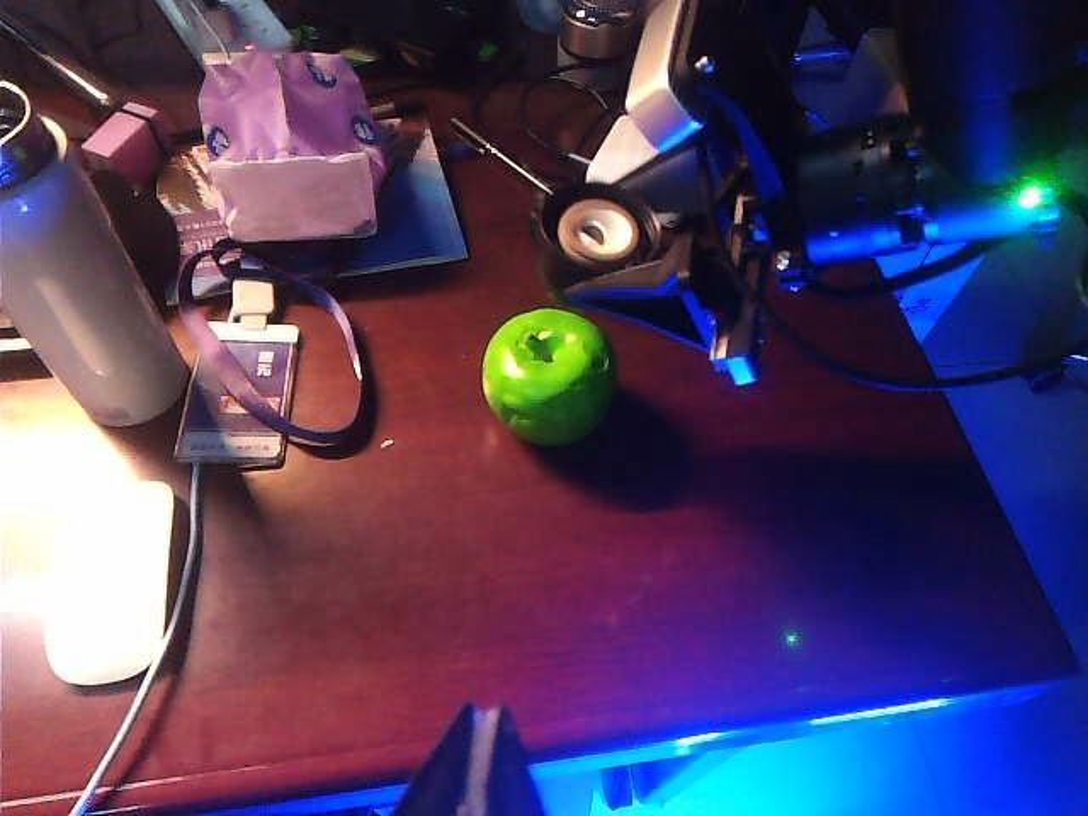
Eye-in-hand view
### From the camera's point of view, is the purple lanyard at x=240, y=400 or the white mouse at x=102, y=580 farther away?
purple lanyard

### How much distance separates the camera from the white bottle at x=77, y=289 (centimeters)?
38.1

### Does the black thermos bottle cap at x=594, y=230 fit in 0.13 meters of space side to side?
Yes.

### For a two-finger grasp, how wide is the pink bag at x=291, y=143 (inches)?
4.6

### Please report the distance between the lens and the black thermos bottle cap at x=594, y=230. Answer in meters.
0.388

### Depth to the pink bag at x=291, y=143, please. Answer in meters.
0.489

